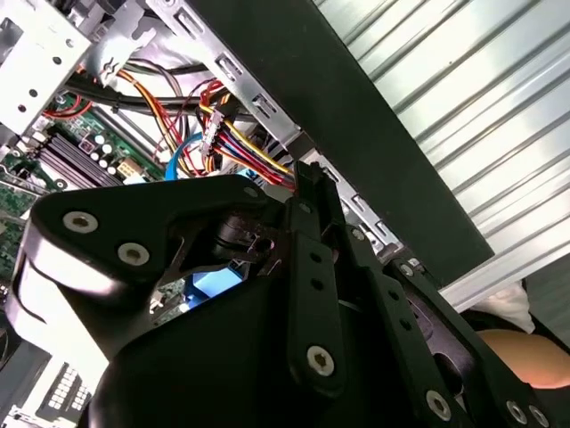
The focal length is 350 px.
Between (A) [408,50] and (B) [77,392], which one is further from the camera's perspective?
(B) [77,392]

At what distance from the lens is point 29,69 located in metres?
0.151

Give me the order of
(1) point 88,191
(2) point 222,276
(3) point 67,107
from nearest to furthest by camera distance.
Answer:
(1) point 88,191 → (2) point 222,276 → (3) point 67,107

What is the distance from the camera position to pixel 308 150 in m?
0.169

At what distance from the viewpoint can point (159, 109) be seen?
0.822 feet

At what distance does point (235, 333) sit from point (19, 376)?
1.335ft

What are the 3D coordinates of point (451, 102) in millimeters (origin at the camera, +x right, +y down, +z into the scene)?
(159, -105, 332)

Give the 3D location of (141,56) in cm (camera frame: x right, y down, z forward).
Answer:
(-12.0, -13.1, 29.5)

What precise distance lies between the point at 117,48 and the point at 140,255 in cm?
22.5

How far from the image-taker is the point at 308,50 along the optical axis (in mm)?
143

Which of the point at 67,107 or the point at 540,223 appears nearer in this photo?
the point at 67,107

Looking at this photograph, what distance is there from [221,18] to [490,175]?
34.4 centimetres

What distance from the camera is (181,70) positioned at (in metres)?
0.301

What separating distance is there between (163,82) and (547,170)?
0.399m

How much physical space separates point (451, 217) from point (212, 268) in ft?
0.452

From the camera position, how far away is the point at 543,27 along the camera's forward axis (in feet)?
0.985

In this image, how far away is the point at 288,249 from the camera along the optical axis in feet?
0.314

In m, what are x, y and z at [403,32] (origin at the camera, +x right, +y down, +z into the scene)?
(0.102, -0.154, 0.299)

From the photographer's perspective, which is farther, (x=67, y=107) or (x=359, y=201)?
(x=67, y=107)

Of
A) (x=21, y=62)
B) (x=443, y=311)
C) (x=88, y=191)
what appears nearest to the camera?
(x=88, y=191)

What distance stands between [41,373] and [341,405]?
434mm

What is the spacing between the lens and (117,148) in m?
0.323

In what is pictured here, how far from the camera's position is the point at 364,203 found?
187 mm
